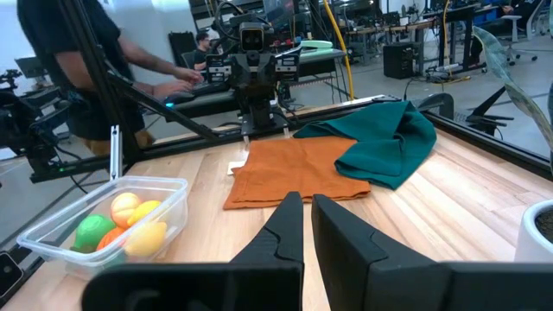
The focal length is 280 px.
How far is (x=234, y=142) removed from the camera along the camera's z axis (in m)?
0.755

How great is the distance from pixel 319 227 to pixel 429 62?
201.33 inches

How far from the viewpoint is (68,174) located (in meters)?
0.753

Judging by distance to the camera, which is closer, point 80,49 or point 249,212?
point 249,212

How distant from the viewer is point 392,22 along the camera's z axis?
4.257 m

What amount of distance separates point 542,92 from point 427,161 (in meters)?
3.185

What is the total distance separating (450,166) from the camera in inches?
17.84

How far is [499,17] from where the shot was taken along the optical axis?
12.146ft

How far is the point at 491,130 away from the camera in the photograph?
98.1 cm

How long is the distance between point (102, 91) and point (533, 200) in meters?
0.827

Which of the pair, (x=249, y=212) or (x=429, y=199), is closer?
(x=429, y=199)

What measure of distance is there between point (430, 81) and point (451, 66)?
35.3 cm

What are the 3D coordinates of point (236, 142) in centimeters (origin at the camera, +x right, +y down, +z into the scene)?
(-10.0, -4.2, 74.5)

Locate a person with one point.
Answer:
(74, 71)

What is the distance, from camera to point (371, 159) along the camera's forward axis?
1.607 ft

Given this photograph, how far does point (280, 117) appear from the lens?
77.2 centimetres

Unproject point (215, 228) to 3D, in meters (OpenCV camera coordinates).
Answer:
(-0.086, 0.103, 0.415)

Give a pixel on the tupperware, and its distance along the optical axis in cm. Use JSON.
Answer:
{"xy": [112, 216], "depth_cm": 38.6}

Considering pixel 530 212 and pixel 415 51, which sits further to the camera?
pixel 415 51
